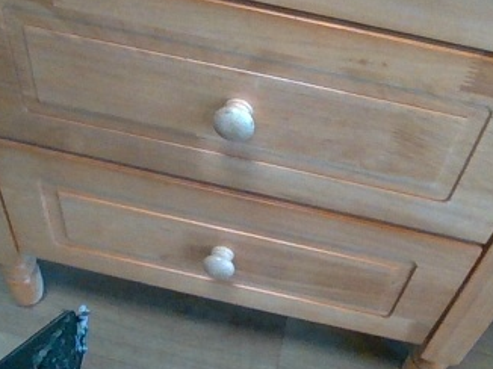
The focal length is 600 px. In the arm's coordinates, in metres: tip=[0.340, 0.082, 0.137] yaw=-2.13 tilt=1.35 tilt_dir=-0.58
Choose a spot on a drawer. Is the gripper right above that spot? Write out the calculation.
Drawer: at (85, 213)
Where the gripper would land: below the image
Gap right in the image ≈ -0.132 m
Gap up in the image ≈ 0.287 m
Image right, in the arm's axes = (cos(yaw), sin(yaw)) = (cos(-2.13), sin(-2.13)) = (-0.531, -0.848)
Image up, in the arm's axes = (-sin(yaw), cos(yaw)) = (0.848, -0.531)
Move = gap right × image right + gap up × image up = -0.132 × (-0.531, -0.848) + 0.287 × (0.848, -0.531) = (0.313, -0.040) m
New position = tip + move = (0.340, 0.082) + (0.313, -0.040) = (0.653, 0.042) m
Distance to move = √(0.313² + (-0.040)²) = 0.316 m
Lined up (within 0.02 m)? 0.316 ≥ 0.02, so no
